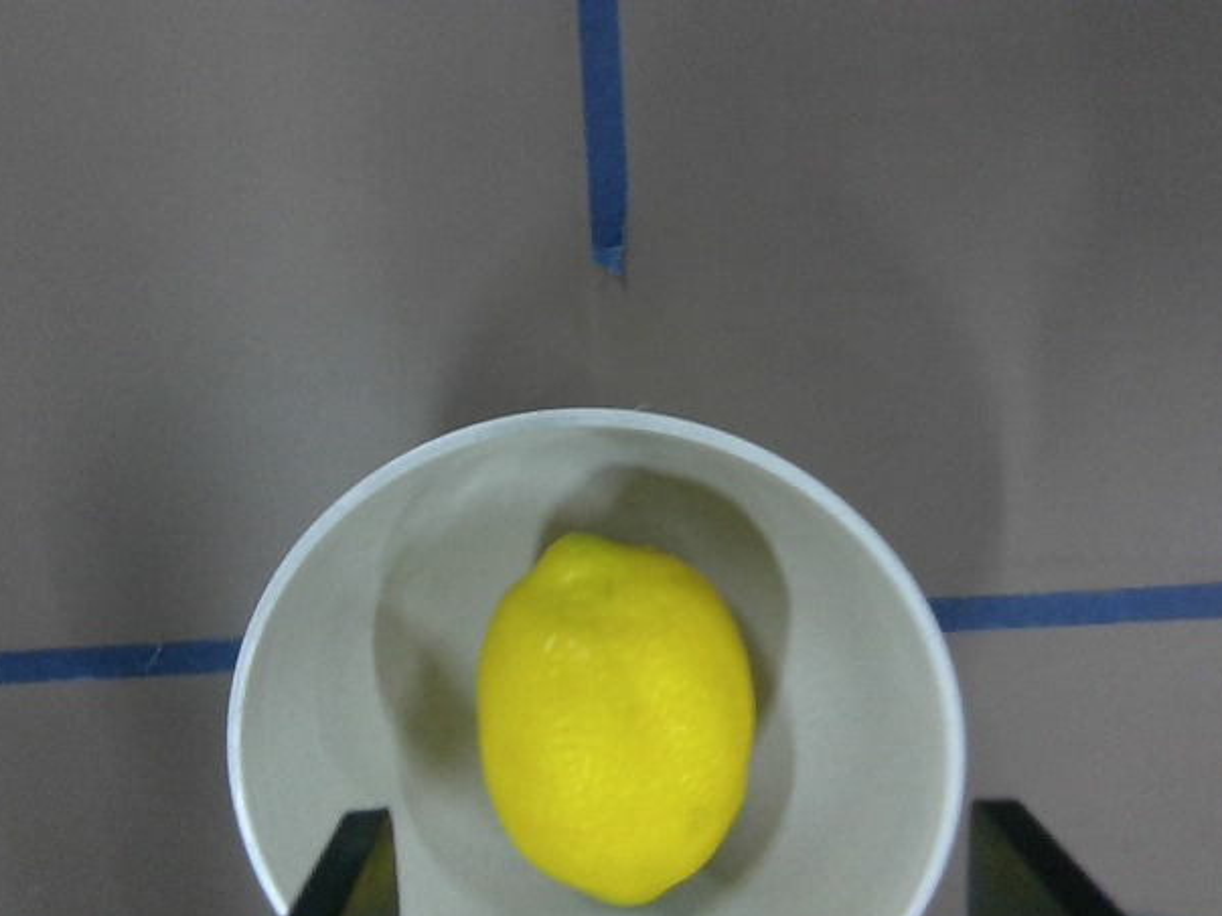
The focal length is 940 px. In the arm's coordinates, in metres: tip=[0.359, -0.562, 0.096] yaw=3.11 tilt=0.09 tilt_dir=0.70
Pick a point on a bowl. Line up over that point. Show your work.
Bowl: pixel (351, 708)
Where the gripper would land: (675, 721)
Error right in the image ~ -0.080 m
Error up in the image ~ -0.006 m
Image right, in the arm's axes = (cos(yaw), sin(yaw)) = (cos(3.11), sin(3.11)) = (-1.000, 0.032)
Image up, in the arm's axes = (-sin(yaw), cos(yaw)) = (-0.032, -1.000)
Move = error right * image right + error up * image up = -0.080 * (-1.000, 0.032) + (-0.006) * (-0.032, -1.000) = (0.080, 0.003) m
Goal = tip + move = (0.359, -0.562) + (0.080, 0.003) = (0.439, -0.559) m
Length of the move = sqrt(0.080**2 + 0.003**2) = 0.080 m
Lined up already (within 0.02 m)? 0.080 >= 0.02, so no
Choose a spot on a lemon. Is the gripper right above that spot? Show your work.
Lemon: pixel (613, 688)
Where the gripper would land: (675, 721)
Error right in the image ~ -0.014 m
Error up in the image ~ 0.008 m
Image right, in the arm's axes = (cos(yaw), sin(yaw)) = (cos(3.11), sin(3.11)) = (-1.000, 0.032)
Image up, in the arm's axes = (-sin(yaw), cos(yaw)) = (-0.032, -1.000)
Move = error right * image right + error up * image up = -0.014 * (-1.000, 0.032) + 0.008 * (-0.032, -1.000) = (0.014, -0.008) m
Goal = tip + move = (0.359, -0.562) + (0.014, -0.008) = (0.373, -0.570) m
Length of the move = sqrt(0.014**2 + (-0.008)**2) = 0.016 m
Lined up (within 0.02 m)? 0.016 < 0.02, so yes
